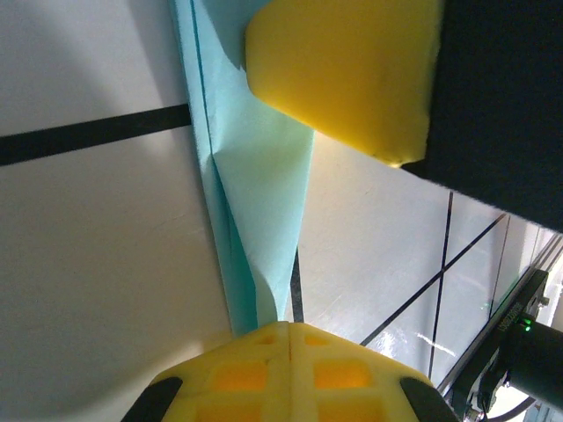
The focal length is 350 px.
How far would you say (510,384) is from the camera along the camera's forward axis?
0.960 ft

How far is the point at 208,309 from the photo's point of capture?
0.269 ft

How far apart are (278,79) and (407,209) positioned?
0.299 ft

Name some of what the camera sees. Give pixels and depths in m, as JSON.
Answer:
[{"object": "paper", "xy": [260, 194], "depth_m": 0.081}]

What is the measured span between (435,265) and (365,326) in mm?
57

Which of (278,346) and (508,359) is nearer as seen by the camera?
(278,346)

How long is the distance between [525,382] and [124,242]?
345mm

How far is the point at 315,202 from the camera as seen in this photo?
97 millimetres

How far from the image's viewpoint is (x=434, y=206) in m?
0.151

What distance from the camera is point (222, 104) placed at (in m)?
0.069

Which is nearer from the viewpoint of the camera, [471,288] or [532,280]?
[471,288]

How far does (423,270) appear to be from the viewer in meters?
0.162

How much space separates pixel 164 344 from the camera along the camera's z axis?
7.6 centimetres

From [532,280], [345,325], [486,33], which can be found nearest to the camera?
[486,33]

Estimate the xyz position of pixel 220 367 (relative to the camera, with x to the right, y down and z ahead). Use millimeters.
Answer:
(-12, 31, 70)

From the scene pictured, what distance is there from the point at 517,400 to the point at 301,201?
0.349 m

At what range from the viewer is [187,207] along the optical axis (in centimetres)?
7.1

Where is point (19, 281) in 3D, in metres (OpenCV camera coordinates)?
(-0.041, 0.011, 0.055)
